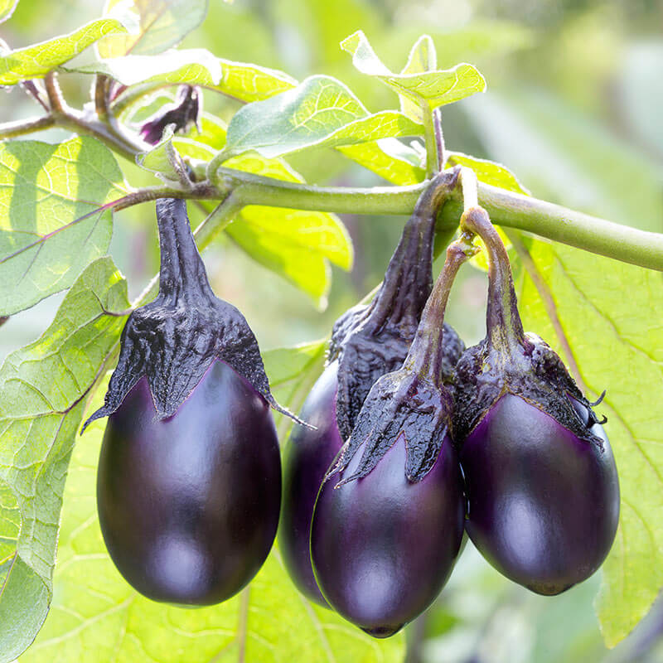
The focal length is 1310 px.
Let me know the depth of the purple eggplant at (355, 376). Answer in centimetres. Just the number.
49.1
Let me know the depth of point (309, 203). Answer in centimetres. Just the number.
49.8
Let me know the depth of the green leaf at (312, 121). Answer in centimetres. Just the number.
47.0
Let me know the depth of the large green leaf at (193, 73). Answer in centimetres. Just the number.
47.9
